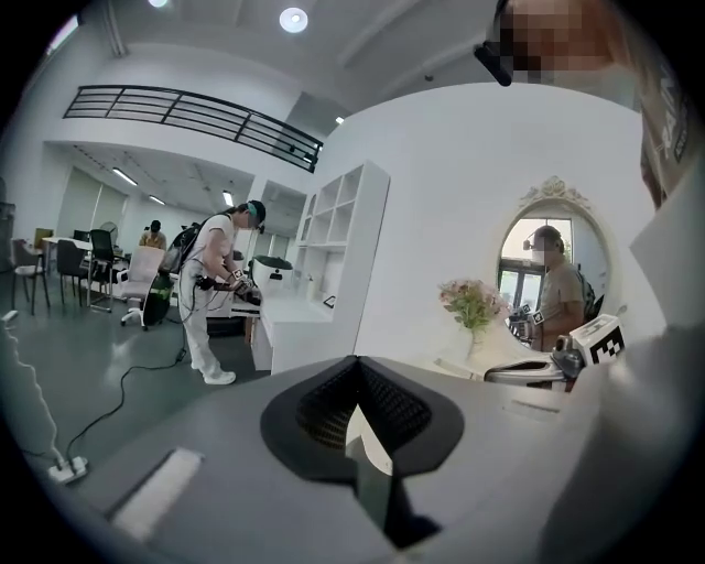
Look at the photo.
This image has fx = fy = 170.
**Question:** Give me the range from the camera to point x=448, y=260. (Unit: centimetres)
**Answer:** The camera is 73.5 centimetres from point x=448, y=260.

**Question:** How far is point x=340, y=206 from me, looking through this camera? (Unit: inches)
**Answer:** I'd estimate 44.7 inches.

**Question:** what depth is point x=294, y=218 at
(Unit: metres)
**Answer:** Approximately 3.731 metres.

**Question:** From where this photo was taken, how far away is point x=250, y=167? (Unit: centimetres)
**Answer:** That's 202.1 centimetres.

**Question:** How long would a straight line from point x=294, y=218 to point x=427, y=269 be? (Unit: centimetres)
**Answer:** approx 369.9 centimetres

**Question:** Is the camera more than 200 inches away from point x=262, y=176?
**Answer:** no

